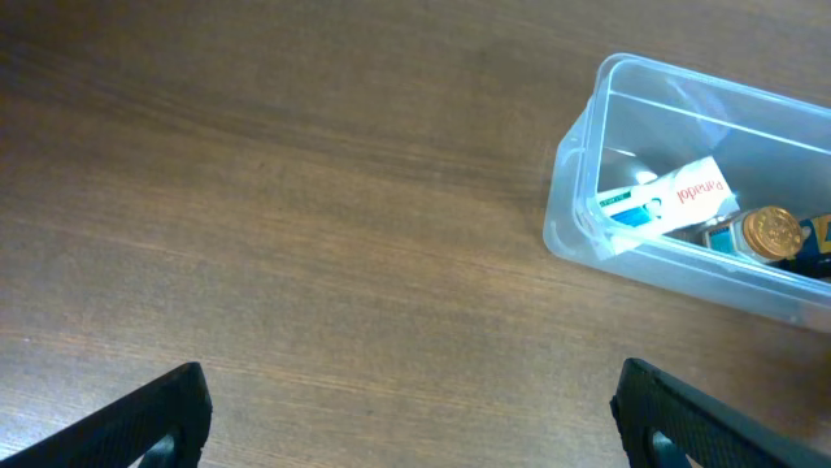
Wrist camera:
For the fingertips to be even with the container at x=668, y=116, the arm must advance 25.8 centimetres.
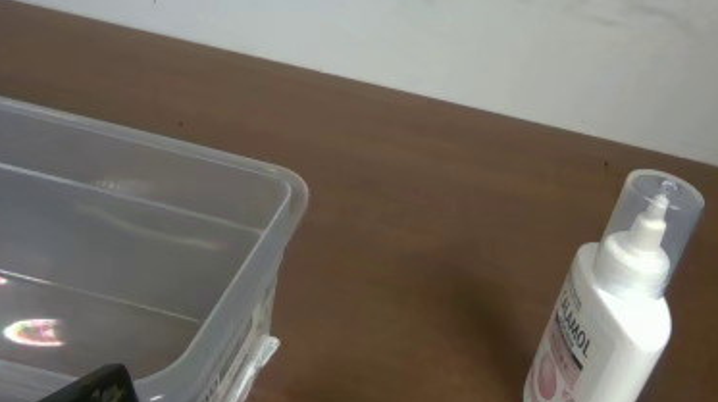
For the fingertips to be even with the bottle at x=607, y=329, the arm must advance 12.4 centimetres.
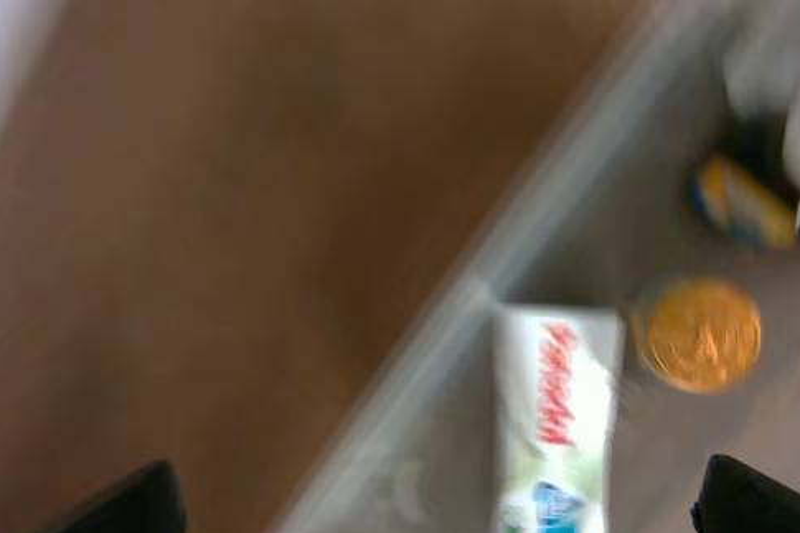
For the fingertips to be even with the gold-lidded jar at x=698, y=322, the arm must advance 10.1 centimetres.
